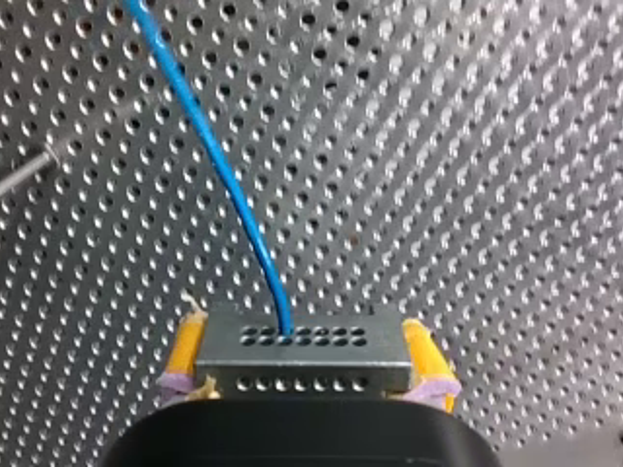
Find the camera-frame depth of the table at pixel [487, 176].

It's 359 mm away.

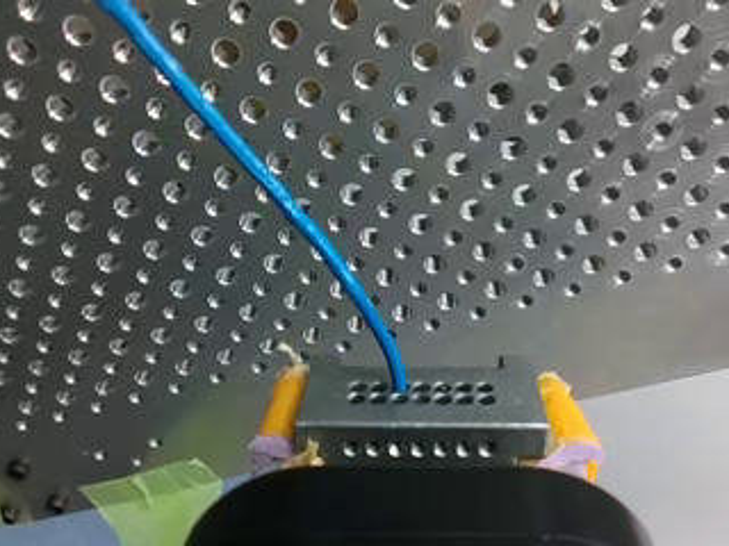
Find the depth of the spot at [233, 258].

It's 270 mm away.

